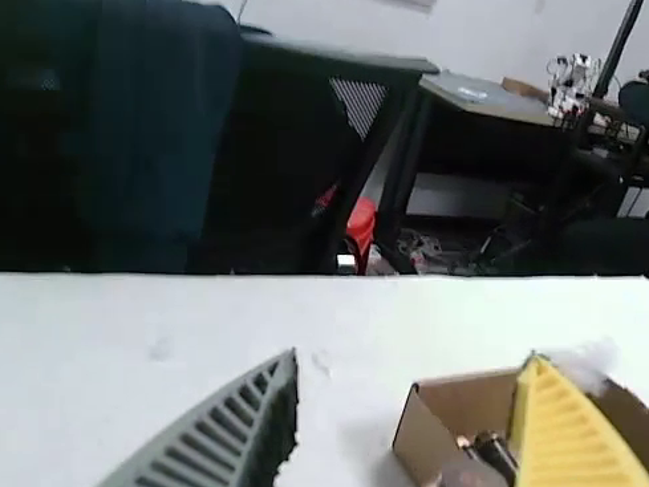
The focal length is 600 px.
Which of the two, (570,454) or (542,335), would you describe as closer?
(570,454)

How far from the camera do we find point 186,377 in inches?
17.85

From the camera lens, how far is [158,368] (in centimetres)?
45.8

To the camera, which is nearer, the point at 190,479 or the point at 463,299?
the point at 190,479

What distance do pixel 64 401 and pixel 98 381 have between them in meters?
0.027

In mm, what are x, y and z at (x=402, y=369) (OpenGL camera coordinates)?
(68, -109, -518)

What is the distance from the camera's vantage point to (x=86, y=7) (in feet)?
1.876

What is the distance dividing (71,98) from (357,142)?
377 mm

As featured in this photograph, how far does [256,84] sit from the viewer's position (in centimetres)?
70.5

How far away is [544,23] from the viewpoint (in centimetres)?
252.9

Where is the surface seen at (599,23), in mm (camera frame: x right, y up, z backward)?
(1184, 949, -2561)

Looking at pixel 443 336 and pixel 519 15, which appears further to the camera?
pixel 519 15

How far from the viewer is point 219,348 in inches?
19.34

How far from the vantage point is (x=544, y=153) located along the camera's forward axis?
2.375m

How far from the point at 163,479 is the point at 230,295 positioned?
48.2 centimetres

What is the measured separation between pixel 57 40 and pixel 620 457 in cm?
64.1

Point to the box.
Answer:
(433, 419)

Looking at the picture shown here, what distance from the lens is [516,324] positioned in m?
0.631
